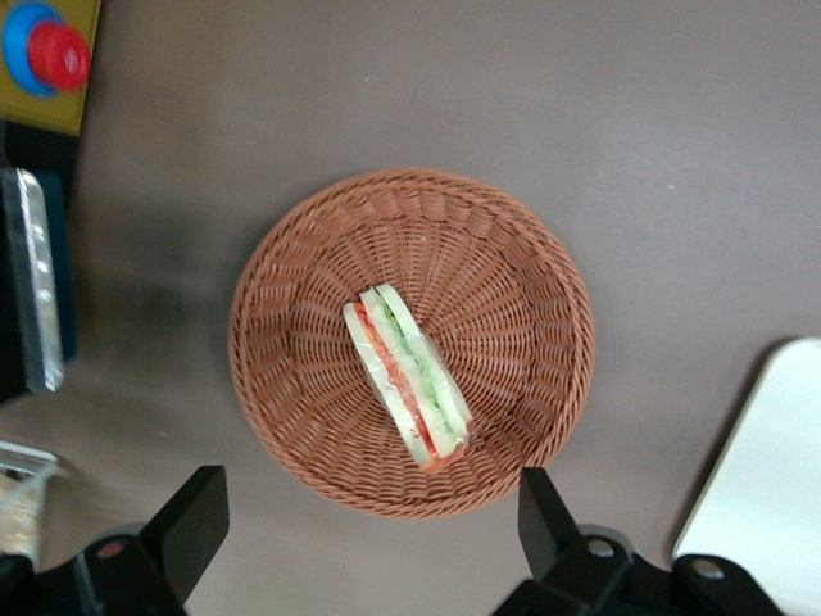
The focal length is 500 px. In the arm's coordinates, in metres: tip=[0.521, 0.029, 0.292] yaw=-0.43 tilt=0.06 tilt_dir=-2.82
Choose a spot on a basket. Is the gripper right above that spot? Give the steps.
Basket: pixel (489, 281)
Going straight down, the gripper lands at: (409, 320)
Error right in the image ~ 0.067 m
Error up in the image ~ 0.024 m
Image right, in the arm's axes = (cos(yaw), sin(yaw)) = (cos(-0.43), sin(-0.43)) = (0.909, -0.417)
Image up, in the arm's axes = (-sin(yaw), cos(yaw)) = (0.417, 0.909)
Move = error right * image right + error up * image up = 0.067 * (0.909, -0.417) + 0.024 * (0.417, 0.909) = (0.071, -0.006) m
Goal = tip + move = (0.521, 0.029) + (0.071, -0.006) = (0.592, 0.023) m
Length of the move = sqrt(0.071**2 + (-0.006)**2) = 0.071 m
Lined up (within 0.02 m)? 0.071 >= 0.02, so no
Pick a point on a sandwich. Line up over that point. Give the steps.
Sandwich: pixel (420, 394)
Going straight down, the gripper lands at: (409, 320)
Error right in the image ~ 0.010 m
Error up in the image ~ -0.045 m
Image right, in the arm's axes = (cos(yaw), sin(yaw)) = (cos(-0.43), sin(-0.43)) = (0.909, -0.417)
Image up, in the arm's axes = (-sin(yaw), cos(yaw)) = (0.417, 0.909)
Move = error right * image right + error up * image up = 0.010 * (0.909, -0.417) + (-0.045) * (0.417, 0.909) = (-0.010, -0.045) m
Goal = tip + move = (0.521, 0.029) + (-0.010, -0.045) = (0.511, -0.016) m
Length of the move = sqrt((-0.010)**2 + (-0.045)**2) = 0.046 m
Already lined up (within 0.02 m)? 0.046 >= 0.02, so no
